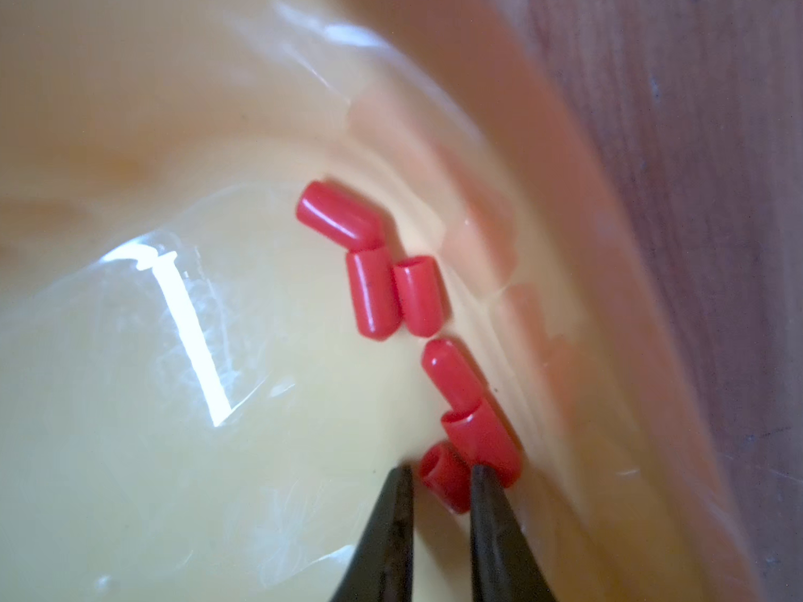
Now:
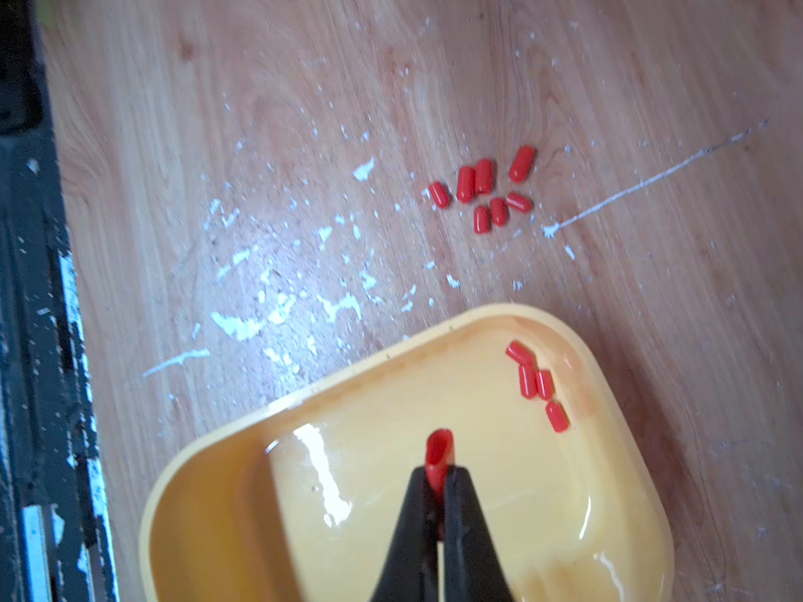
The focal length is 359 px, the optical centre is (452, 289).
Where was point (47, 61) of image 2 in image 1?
out of view
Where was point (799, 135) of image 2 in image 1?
out of view
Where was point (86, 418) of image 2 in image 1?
out of view
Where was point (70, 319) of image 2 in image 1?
out of view
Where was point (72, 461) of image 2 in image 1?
out of view
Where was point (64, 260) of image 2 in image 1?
out of view
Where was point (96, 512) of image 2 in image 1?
out of view
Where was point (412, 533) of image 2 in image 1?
on the gripper
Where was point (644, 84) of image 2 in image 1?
out of view
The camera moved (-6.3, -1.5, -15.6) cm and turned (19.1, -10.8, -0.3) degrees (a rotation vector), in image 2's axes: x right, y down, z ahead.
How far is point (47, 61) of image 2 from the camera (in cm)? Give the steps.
Same point in image 1: out of view, so can't triangulate
Estimated depth ≈ 28.8 cm
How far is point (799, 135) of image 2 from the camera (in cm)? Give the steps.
Same point in image 1: out of view, so can't triangulate
Estimated depth ≈ 25.3 cm
